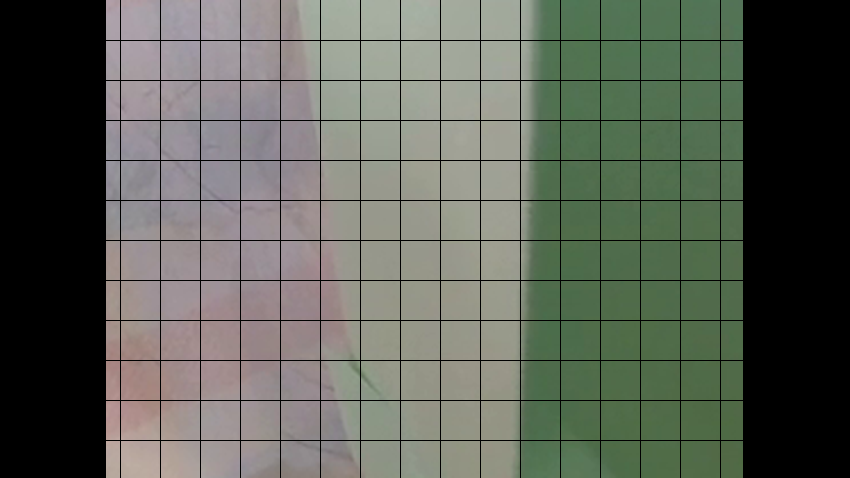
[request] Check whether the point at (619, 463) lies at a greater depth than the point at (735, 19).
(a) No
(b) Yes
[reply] b
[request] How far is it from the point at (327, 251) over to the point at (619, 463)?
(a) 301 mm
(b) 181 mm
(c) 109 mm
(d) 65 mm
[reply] d
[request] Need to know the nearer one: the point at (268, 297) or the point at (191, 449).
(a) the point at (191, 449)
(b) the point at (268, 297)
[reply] b
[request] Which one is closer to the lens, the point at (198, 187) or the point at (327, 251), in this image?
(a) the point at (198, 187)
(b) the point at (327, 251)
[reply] b
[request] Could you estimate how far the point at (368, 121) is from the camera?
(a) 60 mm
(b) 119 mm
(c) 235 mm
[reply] b
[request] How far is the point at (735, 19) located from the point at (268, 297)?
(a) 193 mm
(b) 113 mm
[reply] b
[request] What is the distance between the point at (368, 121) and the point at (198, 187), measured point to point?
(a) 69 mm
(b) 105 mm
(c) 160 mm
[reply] a
